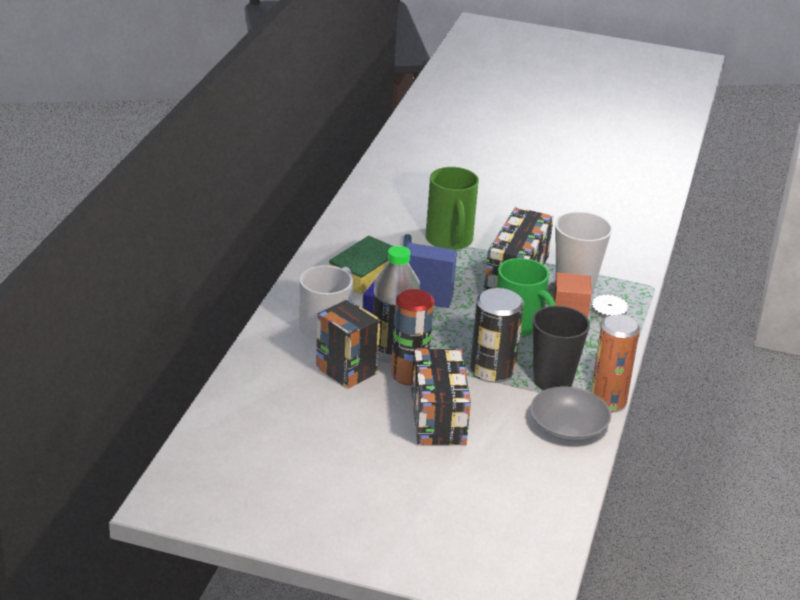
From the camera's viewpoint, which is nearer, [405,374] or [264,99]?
[405,374]

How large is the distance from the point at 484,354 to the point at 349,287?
0.223m

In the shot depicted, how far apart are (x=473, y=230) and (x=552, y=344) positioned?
42.3 centimetres

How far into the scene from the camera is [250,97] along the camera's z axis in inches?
97.18

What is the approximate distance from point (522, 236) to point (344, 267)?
0.956 feet

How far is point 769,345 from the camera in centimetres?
353.6

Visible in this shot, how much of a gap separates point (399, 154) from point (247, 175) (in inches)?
11.79

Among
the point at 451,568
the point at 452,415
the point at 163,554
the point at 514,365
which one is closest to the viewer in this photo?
the point at 451,568

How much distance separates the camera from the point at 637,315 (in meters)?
2.280

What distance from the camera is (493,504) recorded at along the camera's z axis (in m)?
1.898

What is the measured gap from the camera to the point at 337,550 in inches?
71.33

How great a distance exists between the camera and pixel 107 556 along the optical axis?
226.3 cm

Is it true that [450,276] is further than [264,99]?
No

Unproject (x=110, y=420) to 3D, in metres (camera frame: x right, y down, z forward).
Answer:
(-0.422, 0.176, 2.164)

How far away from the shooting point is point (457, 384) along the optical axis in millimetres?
1984

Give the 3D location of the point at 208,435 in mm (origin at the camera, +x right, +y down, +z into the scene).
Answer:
(-256, 181, 1982)

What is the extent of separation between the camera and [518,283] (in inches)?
88.76
